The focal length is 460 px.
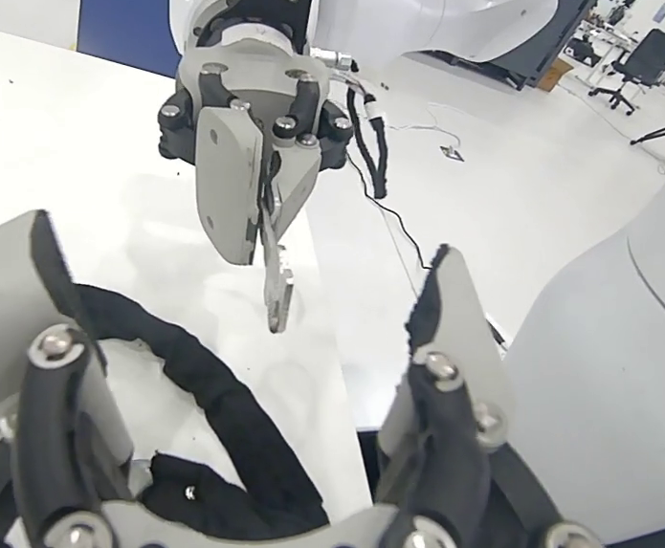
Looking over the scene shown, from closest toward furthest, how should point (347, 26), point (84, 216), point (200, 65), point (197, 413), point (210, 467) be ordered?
point (200, 65)
point (210, 467)
point (197, 413)
point (347, 26)
point (84, 216)

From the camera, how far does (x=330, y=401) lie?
1.128ft

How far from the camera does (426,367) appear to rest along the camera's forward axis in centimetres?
9.6

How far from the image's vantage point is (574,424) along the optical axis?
0.337 meters

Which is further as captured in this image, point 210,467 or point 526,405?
point 526,405

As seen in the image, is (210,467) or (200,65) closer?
(200,65)

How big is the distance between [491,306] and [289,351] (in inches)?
59.43

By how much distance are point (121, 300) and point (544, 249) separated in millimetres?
2253

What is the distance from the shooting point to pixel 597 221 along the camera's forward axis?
2759 mm

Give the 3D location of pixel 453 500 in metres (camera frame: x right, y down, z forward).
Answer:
(0.018, 0.034, 0.075)

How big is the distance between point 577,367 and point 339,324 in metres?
1.012

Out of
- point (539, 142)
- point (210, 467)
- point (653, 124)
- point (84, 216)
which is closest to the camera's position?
point (210, 467)

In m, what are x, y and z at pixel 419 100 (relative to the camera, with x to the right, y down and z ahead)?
(0.595, -1.185, 3.201)

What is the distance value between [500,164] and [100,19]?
95.77 inches

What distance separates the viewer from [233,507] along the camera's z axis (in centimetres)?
24.3

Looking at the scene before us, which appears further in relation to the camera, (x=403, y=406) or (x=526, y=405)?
(x=526, y=405)

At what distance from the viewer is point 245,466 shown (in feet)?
0.876

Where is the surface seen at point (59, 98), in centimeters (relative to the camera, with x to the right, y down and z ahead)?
(-31.3, -20.4, 47.3)

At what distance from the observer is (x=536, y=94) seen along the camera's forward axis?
182.93 inches

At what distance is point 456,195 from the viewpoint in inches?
90.67

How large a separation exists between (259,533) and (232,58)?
239mm

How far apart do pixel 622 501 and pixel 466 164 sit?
2.518m

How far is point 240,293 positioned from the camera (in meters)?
0.379
